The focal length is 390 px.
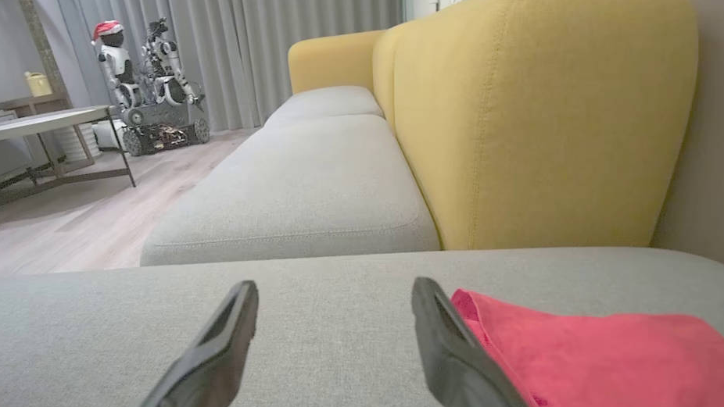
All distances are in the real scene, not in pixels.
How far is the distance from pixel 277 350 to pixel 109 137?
3754 mm

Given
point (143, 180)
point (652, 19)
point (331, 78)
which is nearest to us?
point (652, 19)

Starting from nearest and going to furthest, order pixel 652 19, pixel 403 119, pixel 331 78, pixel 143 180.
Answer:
pixel 652 19, pixel 403 119, pixel 143 180, pixel 331 78

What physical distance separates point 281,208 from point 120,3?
379.6cm

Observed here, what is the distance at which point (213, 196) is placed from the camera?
79.2cm

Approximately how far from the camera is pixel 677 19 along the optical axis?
1.707ft

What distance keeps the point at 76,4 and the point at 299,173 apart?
3910 millimetres

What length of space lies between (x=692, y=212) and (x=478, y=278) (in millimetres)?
376

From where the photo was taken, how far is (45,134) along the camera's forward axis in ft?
8.280

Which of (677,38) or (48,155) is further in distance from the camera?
(48,155)

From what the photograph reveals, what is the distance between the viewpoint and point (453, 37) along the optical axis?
0.687 meters

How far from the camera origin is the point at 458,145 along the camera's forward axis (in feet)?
2.041

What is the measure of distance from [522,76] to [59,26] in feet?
14.043

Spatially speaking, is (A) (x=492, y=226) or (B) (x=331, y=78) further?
(B) (x=331, y=78)

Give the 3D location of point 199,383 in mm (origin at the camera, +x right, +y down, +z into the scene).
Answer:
(-31, 35, 68)

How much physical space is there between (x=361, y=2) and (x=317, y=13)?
1.269ft

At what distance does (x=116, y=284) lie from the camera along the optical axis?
0.467 m

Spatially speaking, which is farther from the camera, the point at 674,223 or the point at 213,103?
the point at 213,103

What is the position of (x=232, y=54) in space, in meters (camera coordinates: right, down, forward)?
(-1.174, -1.339, 3.608)

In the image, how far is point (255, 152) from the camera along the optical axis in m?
1.109

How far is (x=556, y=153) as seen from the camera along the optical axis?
56.1cm

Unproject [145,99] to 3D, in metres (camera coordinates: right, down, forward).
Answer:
(-1.887, -0.906, 3.349)

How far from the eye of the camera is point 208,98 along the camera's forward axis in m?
3.723
